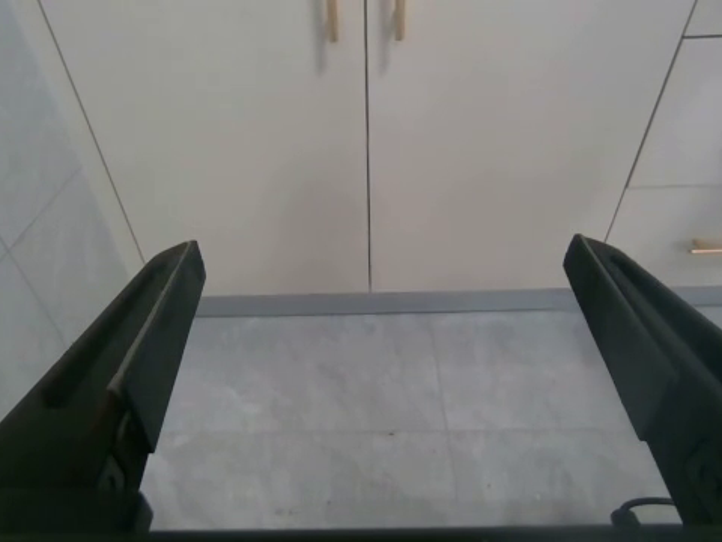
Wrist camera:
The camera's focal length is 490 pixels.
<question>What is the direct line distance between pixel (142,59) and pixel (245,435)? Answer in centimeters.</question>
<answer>59.7cm</answer>
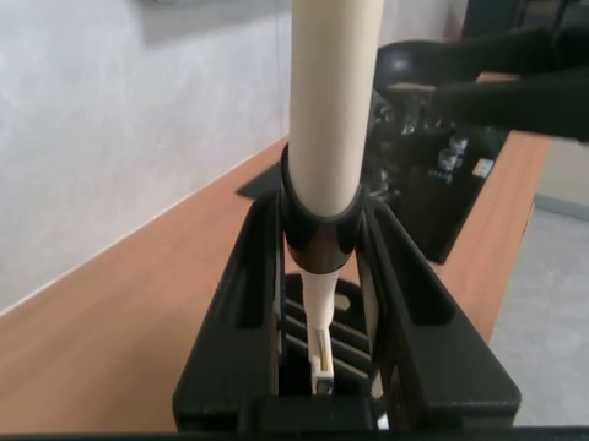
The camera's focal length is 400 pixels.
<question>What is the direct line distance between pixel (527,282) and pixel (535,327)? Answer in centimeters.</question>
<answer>24.0cm</answer>
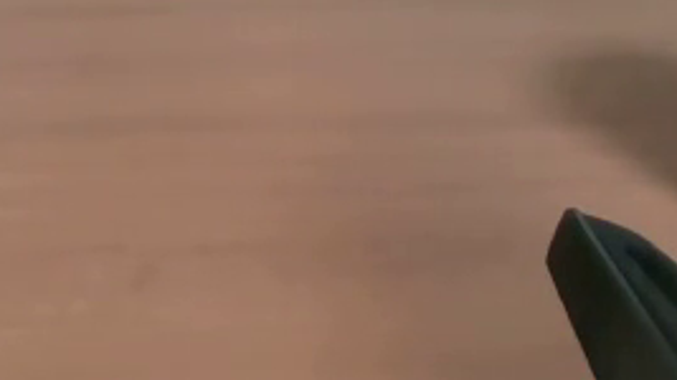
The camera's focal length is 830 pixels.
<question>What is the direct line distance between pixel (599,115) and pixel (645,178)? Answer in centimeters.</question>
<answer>8.5cm</answer>
